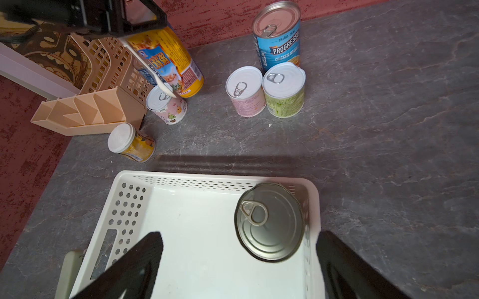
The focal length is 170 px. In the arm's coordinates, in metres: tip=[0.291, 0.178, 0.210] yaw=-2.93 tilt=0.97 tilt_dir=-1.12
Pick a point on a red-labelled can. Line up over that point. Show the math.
Red-labelled can: pixel (269, 222)
Where the gripper would land: (267, 240)
Offset right in the image ≈ 0.004 m
Offset up in the image ≈ 0.015 m
Image right, in the arm's axes = (cos(yaw), sin(yaw)) = (cos(-2.93), sin(-2.93)) = (-0.978, -0.210)
Image up, in the arm's axes = (-sin(yaw), cos(yaw)) = (0.210, -0.978)
Move = offset right * image right + offset up * image up = 0.004 * (-0.978, -0.210) + 0.015 * (0.210, -0.978) = (-0.001, -0.016) m
Goal = tip + move = (0.291, 0.178) + (-0.001, -0.016) = (0.290, 0.162) m
Length of the move = sqrt((-0.001)^2 + (-0.016)^2) = 0.016 m
Lined up before moving (within 0.02 m)? 0.016 < 0.02, so yes
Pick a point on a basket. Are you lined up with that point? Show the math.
Basket: pixel (126, 207)
Where the gripper would land: (267, 240)
Offset right in the image ≈ -0.272 m
Offset up in the image ≈ 0.048 m
Image right, in the arm's axes = (cos(yaw), sin(yaw)) = (cos(-2.93), sin(-2.93)) = (-0.978, -0.210)
Image up, in the arm's axes = (-sin(yaw), cos(yaw)) = (0.210, -0.978)
Move = offset right * image right + offset up * image up = -0.272 * (-0.978, -0.210) + 0.048 * (0.210, -0.978) = (0.276, 0.010) m
Goal = tip + move = (0.291, 0.178) + (0.276, 0.010) = (0.567, 0.188) m
Length of the move = sqrt(0.276^2 + 0.010^2) = 0.276 m
Lined up (within 0.02 m)? 0.276 >= 0.02, so no
